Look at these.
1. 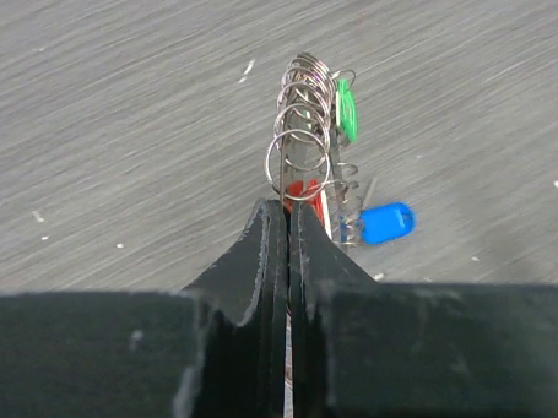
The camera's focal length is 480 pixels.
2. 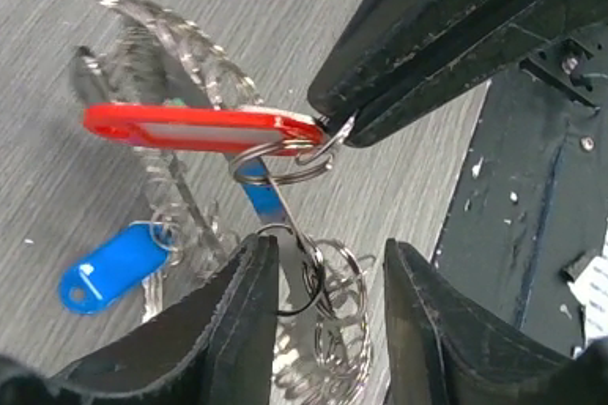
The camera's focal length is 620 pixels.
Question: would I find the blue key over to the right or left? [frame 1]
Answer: Right.

